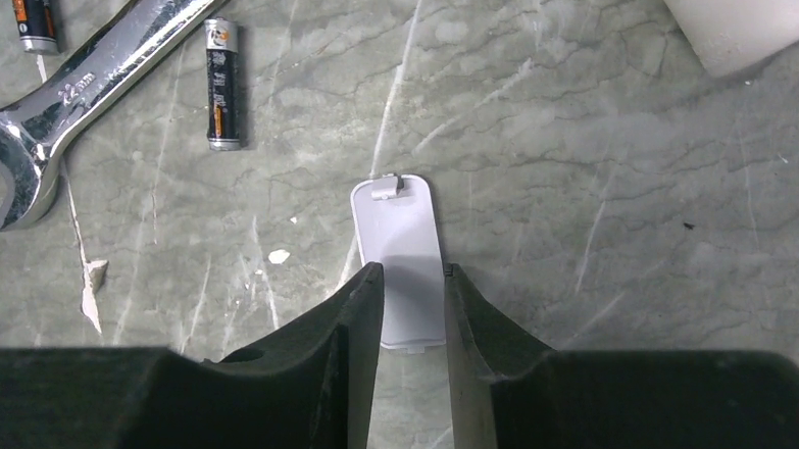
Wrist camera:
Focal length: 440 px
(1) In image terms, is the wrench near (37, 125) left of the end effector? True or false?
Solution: True.
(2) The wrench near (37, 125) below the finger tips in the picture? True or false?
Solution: False.
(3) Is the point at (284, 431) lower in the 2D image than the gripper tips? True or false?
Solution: True.
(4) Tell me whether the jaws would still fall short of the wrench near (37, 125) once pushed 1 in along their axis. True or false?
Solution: True.
